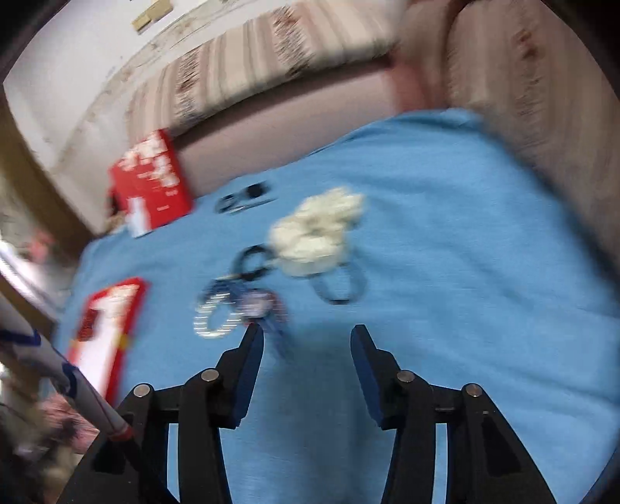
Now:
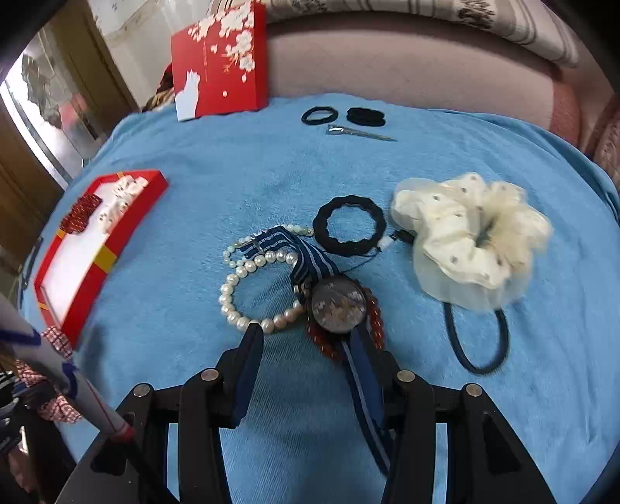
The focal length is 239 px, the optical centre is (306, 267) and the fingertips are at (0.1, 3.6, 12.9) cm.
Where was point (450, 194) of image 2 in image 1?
[291, 219]
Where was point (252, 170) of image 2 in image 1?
[195, 256]
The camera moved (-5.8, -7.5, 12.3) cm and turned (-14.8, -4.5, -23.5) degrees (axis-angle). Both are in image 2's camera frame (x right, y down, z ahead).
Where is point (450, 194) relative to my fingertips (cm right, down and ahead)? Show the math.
In image 1: (291, 219)
Lens distortion: too large to triangulate
Depth ≈ 13.5 cm
Right of the camera ≈ 9.8 cm
Down from the camera ≈ -5.0 cm
From the fingertips = (right, down, depth) − fingertips = (9.8, -5.0, 13.5) − (0.1, 3.6, 12.9) = (9.7, -8.6, 0.6) cm
Between the fingers? no
